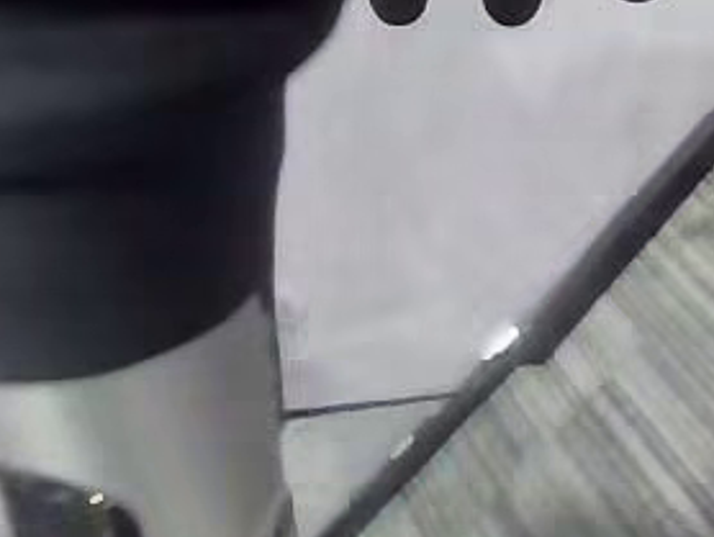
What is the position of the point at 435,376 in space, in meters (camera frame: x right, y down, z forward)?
(0.057, 0.077, 0.567)

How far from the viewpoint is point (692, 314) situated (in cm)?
64.7

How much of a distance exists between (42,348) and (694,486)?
0.661 m

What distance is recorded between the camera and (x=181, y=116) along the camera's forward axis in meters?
0.058

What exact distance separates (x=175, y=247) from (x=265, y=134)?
1.2 centimetres

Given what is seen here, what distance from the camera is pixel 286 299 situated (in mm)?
412

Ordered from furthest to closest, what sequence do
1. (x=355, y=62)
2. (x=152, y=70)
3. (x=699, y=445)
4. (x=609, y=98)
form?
(x=699, y=445) > (x=609, y=98) > (x=355, y=62) > (x=152, y=70)

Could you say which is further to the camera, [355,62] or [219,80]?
[355,62]

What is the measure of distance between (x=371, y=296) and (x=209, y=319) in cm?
37.9

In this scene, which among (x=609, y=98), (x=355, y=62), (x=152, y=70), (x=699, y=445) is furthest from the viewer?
(x=699, y=445)

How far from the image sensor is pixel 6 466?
74 millimetres

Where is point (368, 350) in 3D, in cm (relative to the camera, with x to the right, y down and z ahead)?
(0.8, 5.0, 49.1)

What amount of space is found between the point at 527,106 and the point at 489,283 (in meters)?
0.148

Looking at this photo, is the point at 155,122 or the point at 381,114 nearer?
the point at 155,122

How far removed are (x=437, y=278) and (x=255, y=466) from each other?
0.395 m

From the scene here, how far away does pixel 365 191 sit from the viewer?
38.0 cm

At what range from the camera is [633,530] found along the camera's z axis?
661 mm

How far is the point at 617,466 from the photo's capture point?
67.9 centimetres

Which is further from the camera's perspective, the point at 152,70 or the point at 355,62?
the point at 355,62

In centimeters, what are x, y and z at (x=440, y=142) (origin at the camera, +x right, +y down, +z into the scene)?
(4.2, -6.4, 38.3)

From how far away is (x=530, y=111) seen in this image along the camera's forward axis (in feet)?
1.317

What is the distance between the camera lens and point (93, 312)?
0.065m

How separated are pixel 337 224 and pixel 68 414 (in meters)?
0.321
